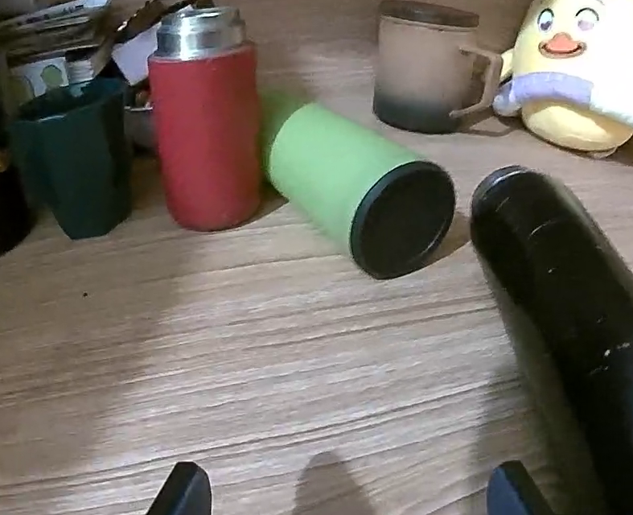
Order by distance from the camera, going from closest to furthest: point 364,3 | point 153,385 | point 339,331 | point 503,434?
point 503,434 → point 153,385 → point 339,331 → point 364,3

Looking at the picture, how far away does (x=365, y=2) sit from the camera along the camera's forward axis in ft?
1.453

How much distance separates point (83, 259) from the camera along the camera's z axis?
0.280m

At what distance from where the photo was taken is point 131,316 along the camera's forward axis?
9.30 inches

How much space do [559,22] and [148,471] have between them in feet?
1.562

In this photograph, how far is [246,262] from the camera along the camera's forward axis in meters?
0.273

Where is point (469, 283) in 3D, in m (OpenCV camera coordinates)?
(0.083, 0.013, 0.260)

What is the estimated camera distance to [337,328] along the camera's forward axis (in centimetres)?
23.0

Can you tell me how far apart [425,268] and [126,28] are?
0.289 m

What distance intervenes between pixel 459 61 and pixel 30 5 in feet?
1.132

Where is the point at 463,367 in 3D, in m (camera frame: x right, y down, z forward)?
(0.066, 0.048, 0.209)

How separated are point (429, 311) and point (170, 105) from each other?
17.4cm

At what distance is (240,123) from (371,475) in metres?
0.197

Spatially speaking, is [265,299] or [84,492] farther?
[265,299]

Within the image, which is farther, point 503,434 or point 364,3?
point 364,3

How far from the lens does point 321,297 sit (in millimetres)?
249

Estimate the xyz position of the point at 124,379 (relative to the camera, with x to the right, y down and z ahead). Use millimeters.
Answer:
(-86, 51, 202)

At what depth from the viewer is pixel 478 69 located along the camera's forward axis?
15.87 inches

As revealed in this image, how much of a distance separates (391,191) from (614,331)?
0.122 m

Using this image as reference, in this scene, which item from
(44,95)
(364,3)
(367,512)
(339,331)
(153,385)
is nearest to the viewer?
(367,512)

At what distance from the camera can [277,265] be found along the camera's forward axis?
0.271 m

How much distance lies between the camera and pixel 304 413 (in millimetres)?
189

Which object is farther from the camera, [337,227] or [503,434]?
[337,227]
